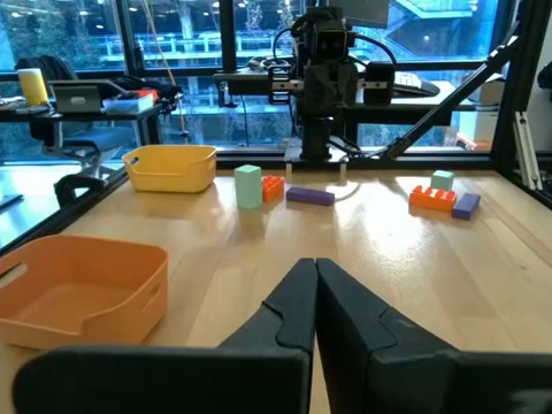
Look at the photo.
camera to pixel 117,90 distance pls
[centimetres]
200

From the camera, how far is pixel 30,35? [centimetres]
331

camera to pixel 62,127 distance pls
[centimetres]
285

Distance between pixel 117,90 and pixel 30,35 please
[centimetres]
208

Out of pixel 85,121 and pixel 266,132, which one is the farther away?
pixel 266,132

